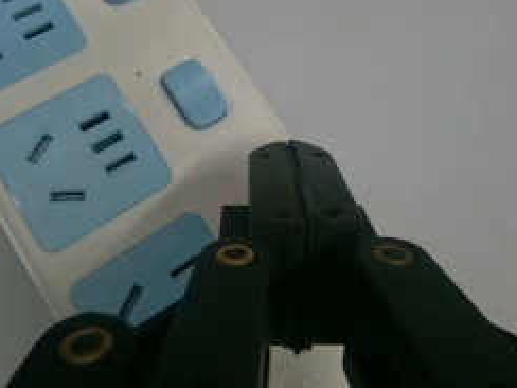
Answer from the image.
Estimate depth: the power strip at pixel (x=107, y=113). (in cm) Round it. About 12 cm.
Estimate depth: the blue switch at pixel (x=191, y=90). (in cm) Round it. About 12 cm.
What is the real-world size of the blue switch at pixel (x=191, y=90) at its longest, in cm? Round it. About 2 cm.
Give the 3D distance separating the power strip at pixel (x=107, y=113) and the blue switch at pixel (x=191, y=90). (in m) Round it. 0.02 m or so.
